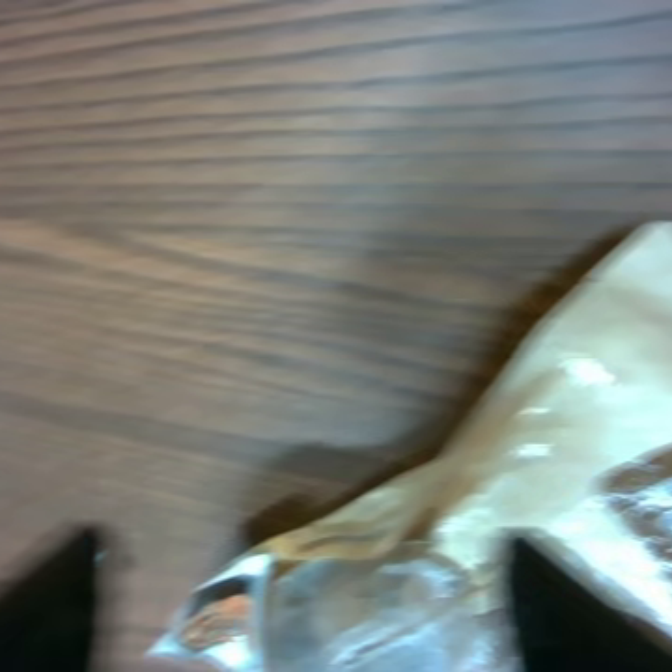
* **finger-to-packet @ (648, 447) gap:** 4.8 inches.
